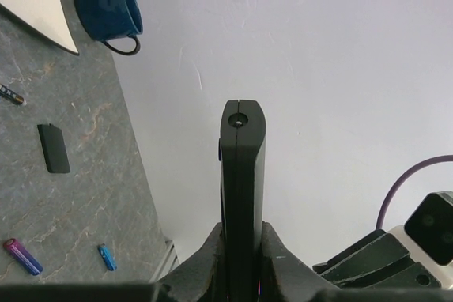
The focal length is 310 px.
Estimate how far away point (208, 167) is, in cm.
75.0
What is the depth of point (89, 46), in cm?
54.3
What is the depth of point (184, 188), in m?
0.755
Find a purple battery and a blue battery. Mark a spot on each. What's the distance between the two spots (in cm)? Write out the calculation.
Purple battery: at (13, 247), depth ≈ 27.1 cm
Blue battery: at (104, 251), depth ≈ 43.1 cm
Difference across the image ≈ 3.5 cm
Depth difference = 43.1 - 27.1 = 16.0 cm
Total distance = sqrt(difference across the image^2 + depth difference^2) = sqrt(3.5^2 + 16.0^2) = 16.4 cm
